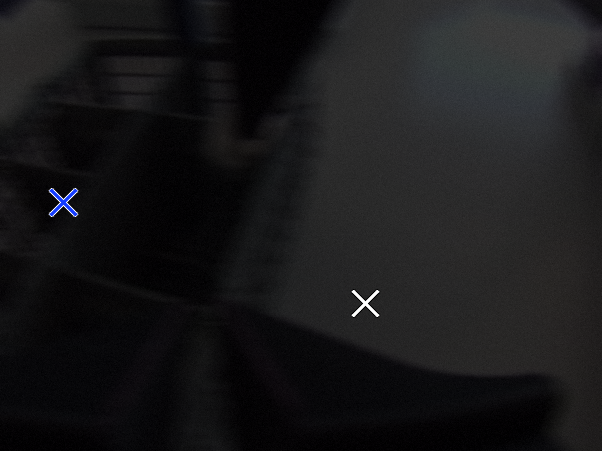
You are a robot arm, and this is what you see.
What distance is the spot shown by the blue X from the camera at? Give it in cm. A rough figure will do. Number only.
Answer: 23
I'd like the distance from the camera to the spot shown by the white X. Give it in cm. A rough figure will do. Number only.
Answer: 29
